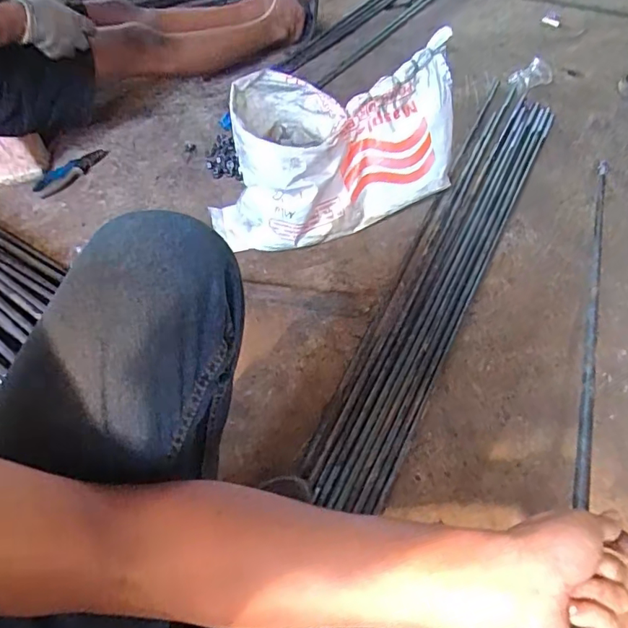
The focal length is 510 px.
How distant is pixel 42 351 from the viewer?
1.109 feet

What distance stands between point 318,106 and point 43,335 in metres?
0.68

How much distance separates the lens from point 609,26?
4.546 ft

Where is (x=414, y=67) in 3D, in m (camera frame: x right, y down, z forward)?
(0.173, -0.425, 0.875)

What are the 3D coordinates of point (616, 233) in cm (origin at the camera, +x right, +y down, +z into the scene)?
(56.4, -15.0, 94.6)

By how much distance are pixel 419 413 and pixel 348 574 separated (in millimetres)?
480

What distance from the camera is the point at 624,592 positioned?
12.81 inches

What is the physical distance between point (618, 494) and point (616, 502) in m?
0.01

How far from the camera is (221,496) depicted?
1.063ft

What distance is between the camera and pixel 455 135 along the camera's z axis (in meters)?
1.11

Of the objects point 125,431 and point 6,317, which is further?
point 6,317

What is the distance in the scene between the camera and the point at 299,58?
1.29m

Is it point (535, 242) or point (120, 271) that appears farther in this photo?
point (535, 242)

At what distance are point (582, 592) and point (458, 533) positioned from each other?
3.47 inches

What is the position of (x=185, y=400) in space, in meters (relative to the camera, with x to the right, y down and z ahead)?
(-0.092, 0.061, 0.362)

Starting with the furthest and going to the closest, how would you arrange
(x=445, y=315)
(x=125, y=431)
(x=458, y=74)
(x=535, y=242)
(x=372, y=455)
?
(x=458, y=74) → (x=535, y=242) → (x=445, y=315) → (x=372, y=455) → (x=125, y=431)

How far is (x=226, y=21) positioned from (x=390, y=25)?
45.5 centimetres

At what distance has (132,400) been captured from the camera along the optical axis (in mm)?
340

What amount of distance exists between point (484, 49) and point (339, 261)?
0.84 meters

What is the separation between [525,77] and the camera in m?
1.22

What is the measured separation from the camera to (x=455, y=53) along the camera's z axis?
1311 mm

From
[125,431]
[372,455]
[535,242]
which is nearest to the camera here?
[125,431]
